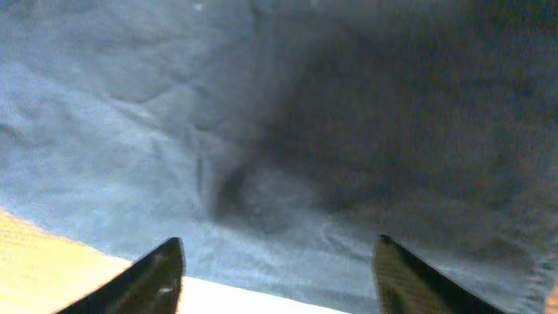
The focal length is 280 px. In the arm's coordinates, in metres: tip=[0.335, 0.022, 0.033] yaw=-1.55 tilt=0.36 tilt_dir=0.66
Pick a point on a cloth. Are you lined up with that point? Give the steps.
Cloth: at (288, 131)
Going straight down, the gripper lands at: (296, 216)
Offset right in the picture ≈ -0.004 m
Offset up in the picture ≈ 0.040 m
Picture right, in the arm's axes = (cos(yaw), sin(yaw)) = (cos(-1.55), sin(-1.55)) = (0.021, -1.000)
Picture up, in the arm's axes = (-sin(yaw), cos(yaw)) = (1.000, 0.021)
Move = offset right × picture right + offset up × picture up = -0.004 × (0.021, -1.000) + 0.040 × (1.000, 0.021) = (0.040, 0.005) m
Target = tip + move = (0.335, 0.022) + (0.040, 0.005) = (0.375, 0.027) m
Distance to move = √(0.040² + 0.005²) = 0.040 m
Lined up (within 0.02 m)? 0.040 ≥ 0.02, so no
